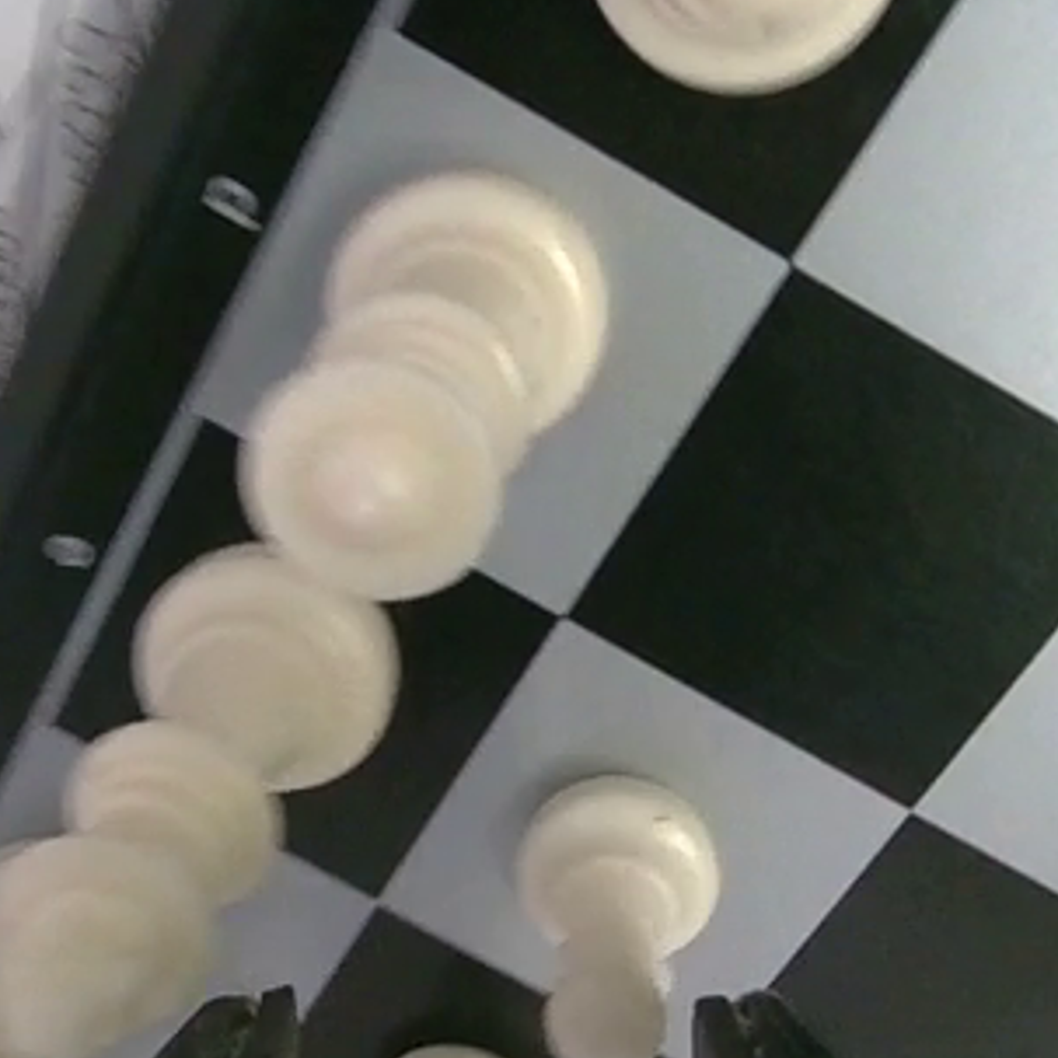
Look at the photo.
<question>How much length does the white pawn seen at (616, 853) have (m)? No need to be exact.</question>
<answer>0.02</answer>
